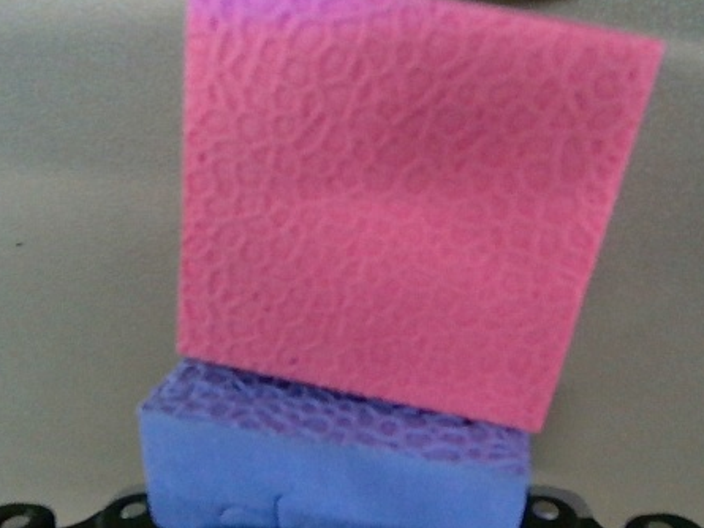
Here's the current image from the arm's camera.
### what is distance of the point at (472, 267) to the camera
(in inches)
About 3 inches.

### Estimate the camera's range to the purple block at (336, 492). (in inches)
About 4 inches.

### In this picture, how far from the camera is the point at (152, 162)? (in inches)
About 6 inches.

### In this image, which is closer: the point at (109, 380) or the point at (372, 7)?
The point at (372, 7).

